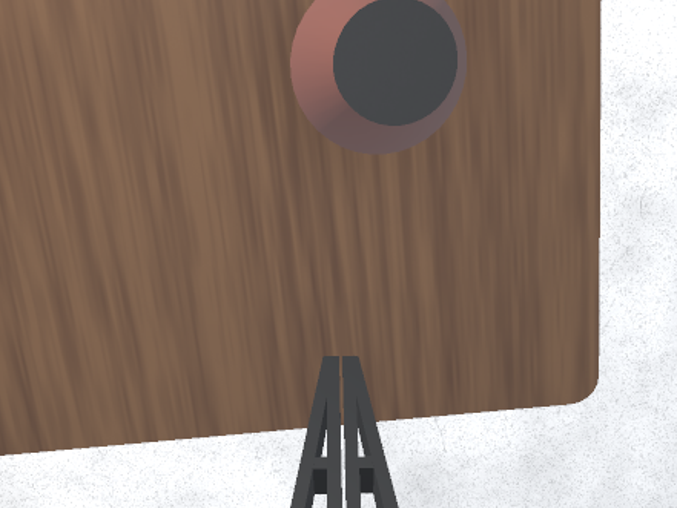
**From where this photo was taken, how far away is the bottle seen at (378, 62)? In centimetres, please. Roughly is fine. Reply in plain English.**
From the viewpoint of this photo, the bottle seen at (378, 62) is 16 cm away.

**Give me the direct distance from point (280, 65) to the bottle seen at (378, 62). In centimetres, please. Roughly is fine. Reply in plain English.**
The straight-line distance between point (280, 65) and the bottle seen at (378, 62) is 17 cm.

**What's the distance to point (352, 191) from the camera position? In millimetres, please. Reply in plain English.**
Looking through the camera, point (352, 191) is about 344 mm away.

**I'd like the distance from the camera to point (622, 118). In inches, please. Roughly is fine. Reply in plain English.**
The z-distance from the camera to point (622, 118) is 13 in.

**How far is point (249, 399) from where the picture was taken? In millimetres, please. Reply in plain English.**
In this image, the depth of point (249, 399) is roughly 372 mm.

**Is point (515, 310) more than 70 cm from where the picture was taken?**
No.

